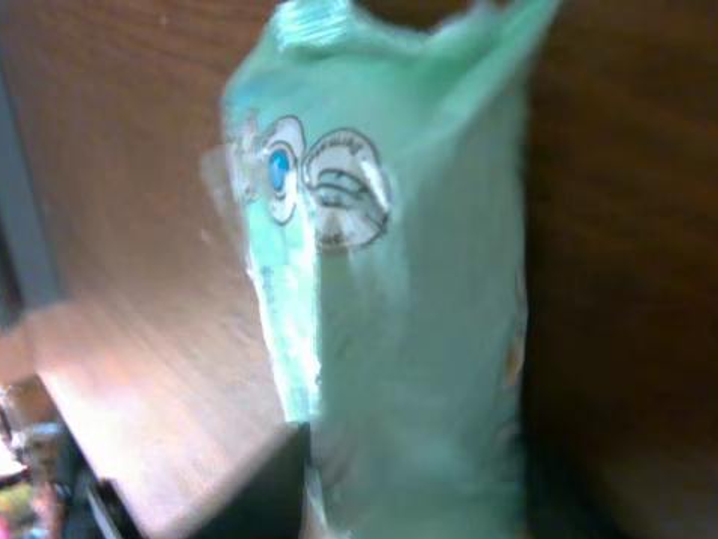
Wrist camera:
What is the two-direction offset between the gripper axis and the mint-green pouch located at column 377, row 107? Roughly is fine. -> 1 cm to the left, 6 cm up
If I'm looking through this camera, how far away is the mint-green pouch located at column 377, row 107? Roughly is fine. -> Approximately 8 cm
